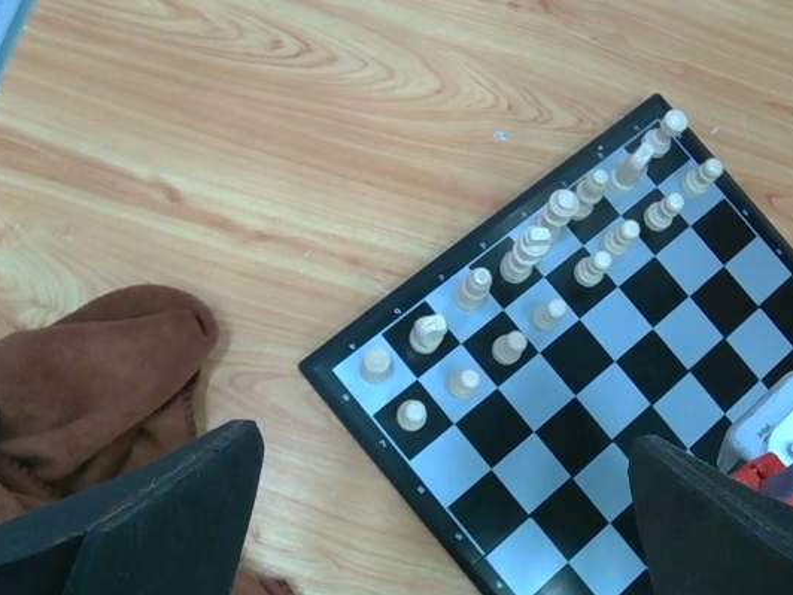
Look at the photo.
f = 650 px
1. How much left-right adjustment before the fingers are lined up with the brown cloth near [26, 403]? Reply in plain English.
Around 7.9 inches left.
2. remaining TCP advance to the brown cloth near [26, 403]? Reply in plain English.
Approx. 3.7 inches.
